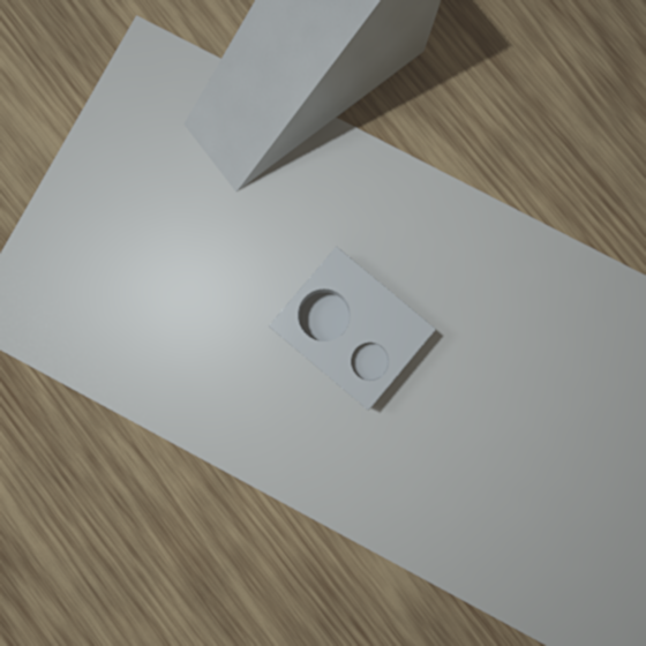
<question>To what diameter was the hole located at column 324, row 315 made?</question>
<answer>About 32 millimeters.</answer>
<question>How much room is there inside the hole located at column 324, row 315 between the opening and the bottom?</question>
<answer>About 17 millimeters.</answer>
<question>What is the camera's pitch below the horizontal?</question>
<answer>About 87°.</answer>
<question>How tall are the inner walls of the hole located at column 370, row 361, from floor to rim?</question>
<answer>About 9 millimeters.</answer>
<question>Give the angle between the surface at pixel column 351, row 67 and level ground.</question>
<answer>About 90°.</answer>
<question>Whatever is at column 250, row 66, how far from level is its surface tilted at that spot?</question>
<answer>About 38°.</answer>
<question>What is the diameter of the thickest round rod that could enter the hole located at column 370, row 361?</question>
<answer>About 23 millimeters.</answer>
